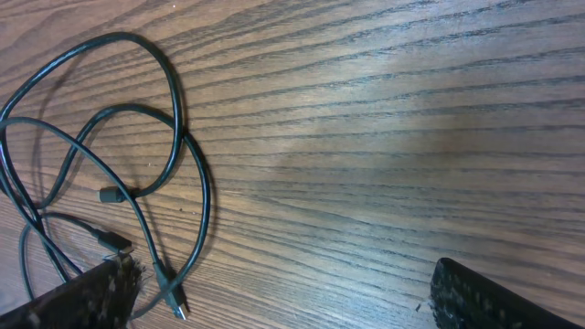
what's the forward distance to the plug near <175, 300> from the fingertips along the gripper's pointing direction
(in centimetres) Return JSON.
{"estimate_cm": 8.4}
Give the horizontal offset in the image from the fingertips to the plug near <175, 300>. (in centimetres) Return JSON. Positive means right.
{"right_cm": -8.5}
